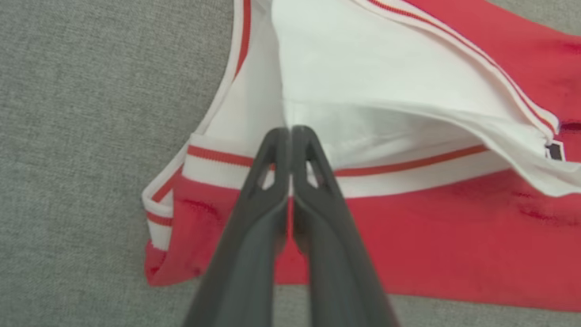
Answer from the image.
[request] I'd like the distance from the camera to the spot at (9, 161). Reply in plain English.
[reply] In camera coordinates, the spot at (9, 161) has a depth of 140 millimeters.
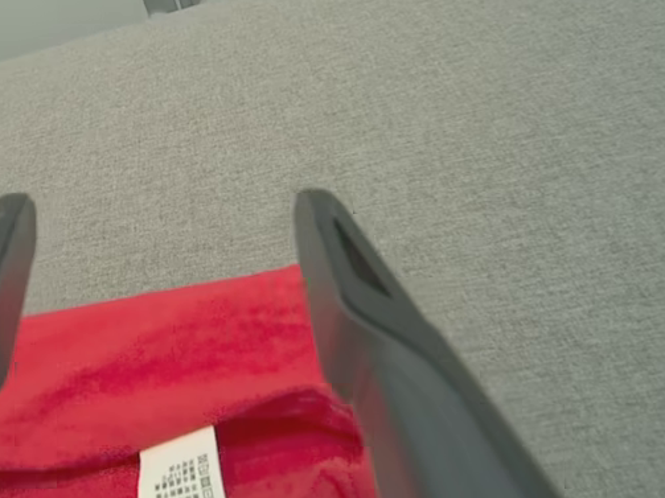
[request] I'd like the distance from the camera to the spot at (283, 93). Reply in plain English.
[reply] In camera coordinates, the spot at (283, 93) has a depth of 340 millimeters.
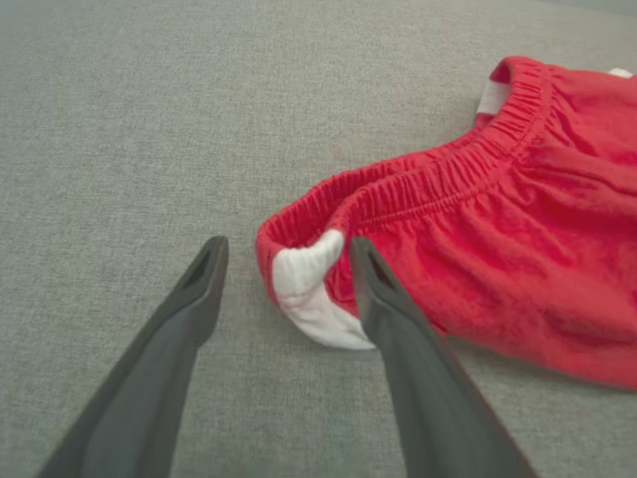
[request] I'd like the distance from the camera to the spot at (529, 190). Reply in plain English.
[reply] In camera coordinates, the spot at (529, 190) has a depth of 145 millimeters.
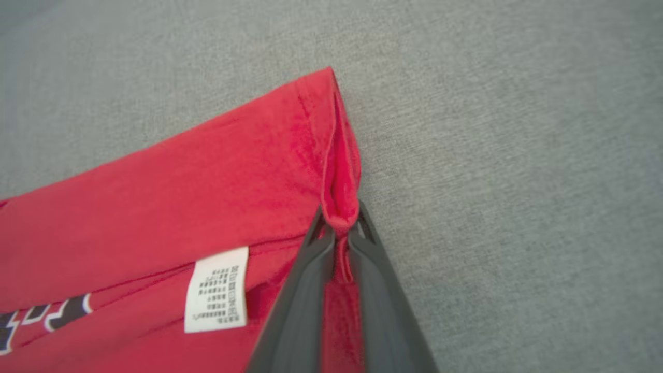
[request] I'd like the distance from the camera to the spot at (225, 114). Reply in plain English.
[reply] In camera coordinates, the spot at (225, 114) has a depth of 137 millimeters.
